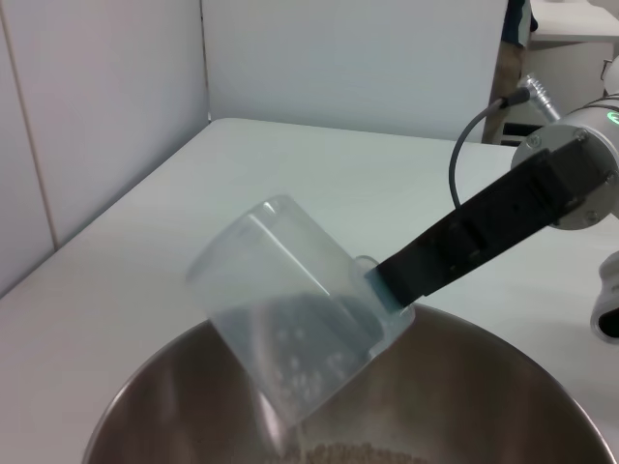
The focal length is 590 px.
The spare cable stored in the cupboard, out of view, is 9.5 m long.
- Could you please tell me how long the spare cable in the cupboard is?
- The spare cable in the cupboard is 9.5 m long.
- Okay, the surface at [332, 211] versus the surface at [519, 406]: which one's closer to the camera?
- the surface at [519, 406]
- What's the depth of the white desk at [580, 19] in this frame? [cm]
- 158.7 cm
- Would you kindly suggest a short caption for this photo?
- Robot arm pouring from a cup
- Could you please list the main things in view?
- Clear cup, metal bowl, robot arm, white table
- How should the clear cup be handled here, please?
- Grip it gently and tilt it slowly
